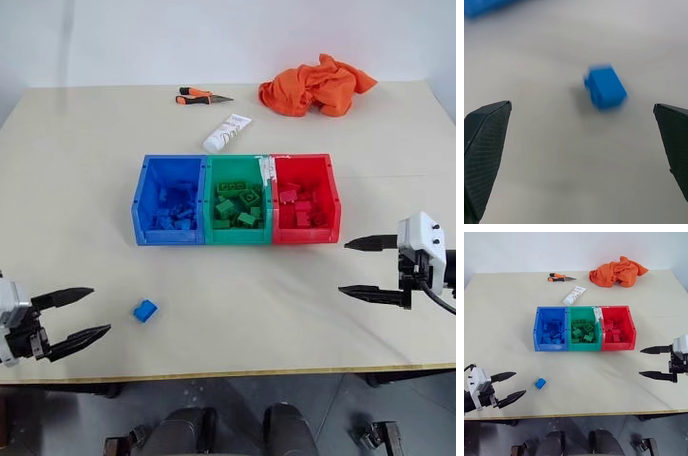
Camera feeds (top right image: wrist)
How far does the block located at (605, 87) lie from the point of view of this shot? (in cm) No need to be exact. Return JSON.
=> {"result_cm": 16}
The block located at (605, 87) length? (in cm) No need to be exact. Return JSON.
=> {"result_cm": 4}
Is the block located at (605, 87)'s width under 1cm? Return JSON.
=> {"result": false}
